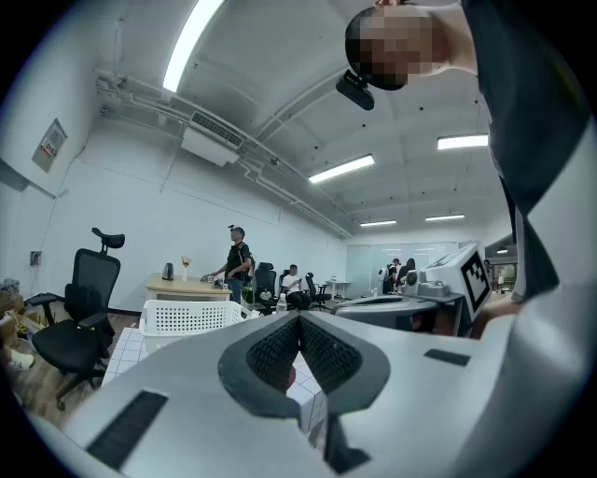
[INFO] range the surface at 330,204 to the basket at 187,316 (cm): 534
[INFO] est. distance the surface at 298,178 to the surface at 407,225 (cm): 461
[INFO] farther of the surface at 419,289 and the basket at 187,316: basket at 187,316
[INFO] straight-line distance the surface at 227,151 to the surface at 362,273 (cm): 589
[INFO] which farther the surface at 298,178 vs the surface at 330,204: surface at 330,204
